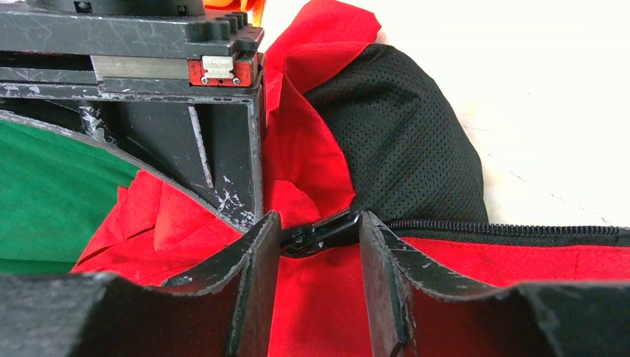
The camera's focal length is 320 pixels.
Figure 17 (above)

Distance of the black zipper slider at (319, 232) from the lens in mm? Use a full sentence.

The black zipper slider at (319, 232) sits 148 millimetres from the camera.

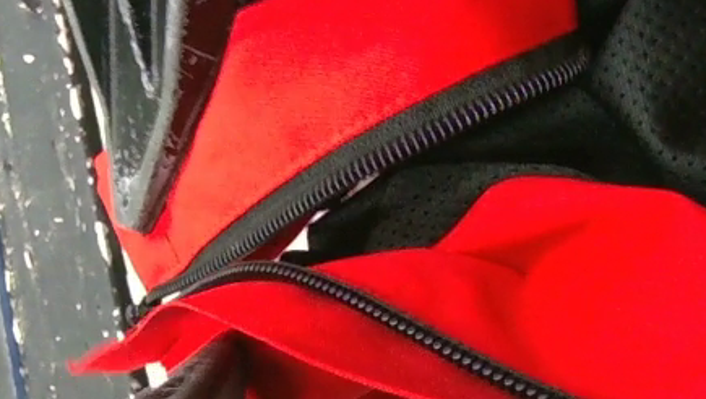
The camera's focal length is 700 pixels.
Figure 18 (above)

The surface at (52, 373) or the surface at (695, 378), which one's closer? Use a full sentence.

Checking the surface at (695, 378) against the surface at (52, 373), the one with less depth is the surface at (695, 378).

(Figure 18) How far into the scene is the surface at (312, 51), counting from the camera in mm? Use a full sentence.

The surface at (312, 51) has a depth from the camera of 131 millimetres.

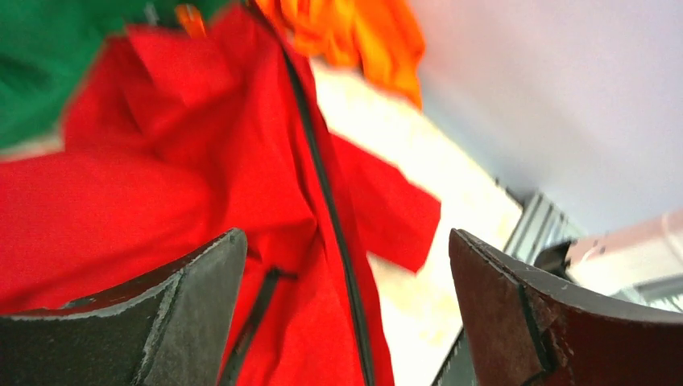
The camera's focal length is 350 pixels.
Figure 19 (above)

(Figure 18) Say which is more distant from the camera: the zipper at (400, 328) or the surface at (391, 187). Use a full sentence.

Out of the zipper at (400, 328) and the surface at (391, 187), the one further from the camera is the surface at (391, 187).

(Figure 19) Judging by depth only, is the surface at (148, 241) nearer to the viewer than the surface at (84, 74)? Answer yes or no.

yes

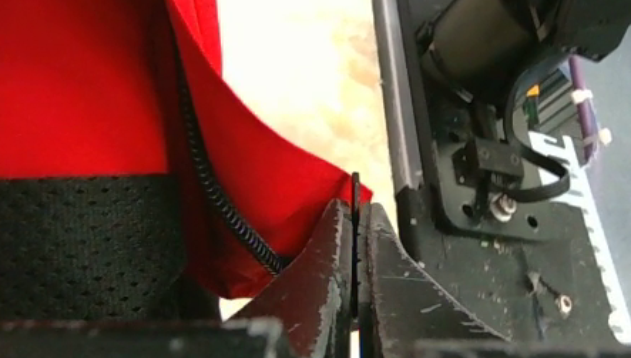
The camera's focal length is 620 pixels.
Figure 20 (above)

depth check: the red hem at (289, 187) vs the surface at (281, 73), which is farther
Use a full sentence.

In this photo, of the red hem at (289, 187) and the surface at (281, 73), the more distant one is the surface at (281, 73).

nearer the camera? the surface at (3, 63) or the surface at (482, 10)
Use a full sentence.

Between the surface at (3, 63) and the surface at (482, 10), the one closer to the camera is the surface at (3, 63).

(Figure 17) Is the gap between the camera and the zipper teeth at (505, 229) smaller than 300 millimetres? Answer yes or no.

yes

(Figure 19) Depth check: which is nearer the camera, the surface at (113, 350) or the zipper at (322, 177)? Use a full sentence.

Comparing the surface at (113, 350) with the zipper at (322, 177), the nearer to the camera is the surface at (113, 350).

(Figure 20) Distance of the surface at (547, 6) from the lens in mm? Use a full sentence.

Measured from the camera, the surface at (547, 6) is 247 millimetres away.

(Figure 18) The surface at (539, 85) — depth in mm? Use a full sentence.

The surface at (539, 85) appears at a camera distance of 126 millimetres.

